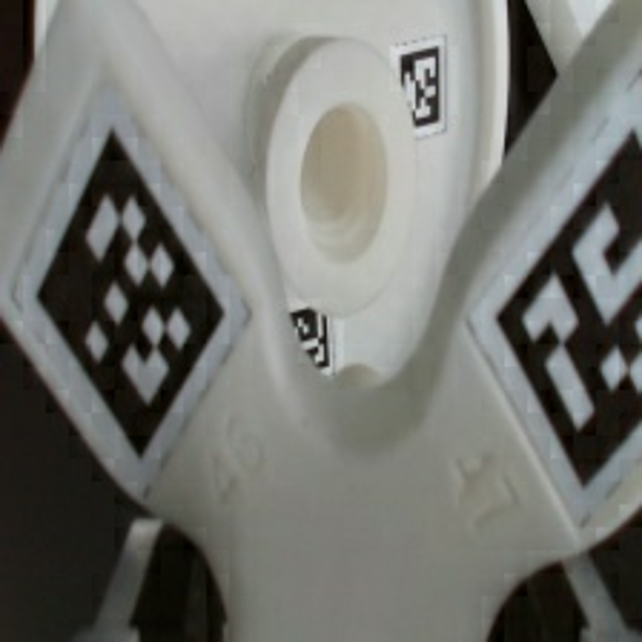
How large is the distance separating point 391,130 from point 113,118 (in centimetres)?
8.2

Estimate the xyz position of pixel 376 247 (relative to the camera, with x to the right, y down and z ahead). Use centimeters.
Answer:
(1.5, -1.1, 12.9)

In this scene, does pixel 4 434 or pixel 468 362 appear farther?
pixel 4 434

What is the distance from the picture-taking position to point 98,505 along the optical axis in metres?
0.225

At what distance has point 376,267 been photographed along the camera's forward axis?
131mm

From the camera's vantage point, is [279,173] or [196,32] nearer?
[279,173]

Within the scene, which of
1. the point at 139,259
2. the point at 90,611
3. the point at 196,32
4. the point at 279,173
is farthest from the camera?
the point at 90,611

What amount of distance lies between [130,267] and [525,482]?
0.057 meters

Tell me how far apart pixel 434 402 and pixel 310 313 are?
16.6 cm

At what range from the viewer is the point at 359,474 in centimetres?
6.8

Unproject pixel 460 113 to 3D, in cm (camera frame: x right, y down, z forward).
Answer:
(6.7, -5.7, 22.5)

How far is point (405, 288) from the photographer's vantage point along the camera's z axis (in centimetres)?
23.7

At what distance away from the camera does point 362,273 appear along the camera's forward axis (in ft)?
0.427

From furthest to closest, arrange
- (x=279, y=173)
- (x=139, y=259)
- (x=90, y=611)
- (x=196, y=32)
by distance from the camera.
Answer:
(x=90, y=611), (x=196, y=32), (x=279, y=173), (x=139, y=259)

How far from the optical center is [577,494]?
64 mm

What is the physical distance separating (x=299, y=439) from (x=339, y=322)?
6.54 inches

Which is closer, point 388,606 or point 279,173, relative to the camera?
point 388,606

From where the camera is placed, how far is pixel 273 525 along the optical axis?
2.79 inches

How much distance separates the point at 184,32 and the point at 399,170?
113 millimetres

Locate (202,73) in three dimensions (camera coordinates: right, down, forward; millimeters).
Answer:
(-53, -59, 196)

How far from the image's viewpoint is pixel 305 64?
0.115 metres

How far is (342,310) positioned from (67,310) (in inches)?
3.15

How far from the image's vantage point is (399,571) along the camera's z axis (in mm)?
71
